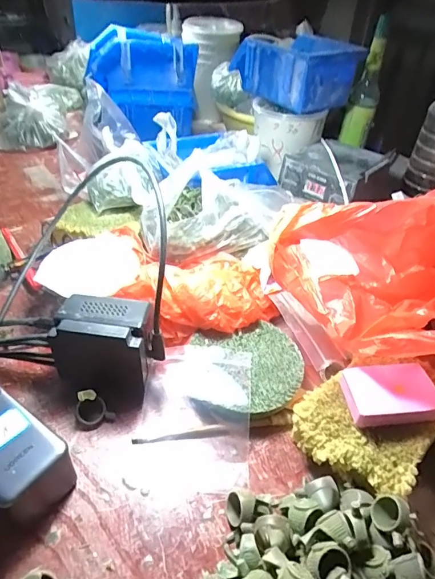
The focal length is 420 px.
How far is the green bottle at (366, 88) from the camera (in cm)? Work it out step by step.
Opposite edges: (387, 16), (349, 145)
Physical span ~ 22.1 cm
Apparent span = sqrt((387 - 349)**2 + (145 - 16)**2) = 134 px
Distance from the camera = focal length * physical span / apparent span = 420 * 22.1 / 134 = 69.3 cm
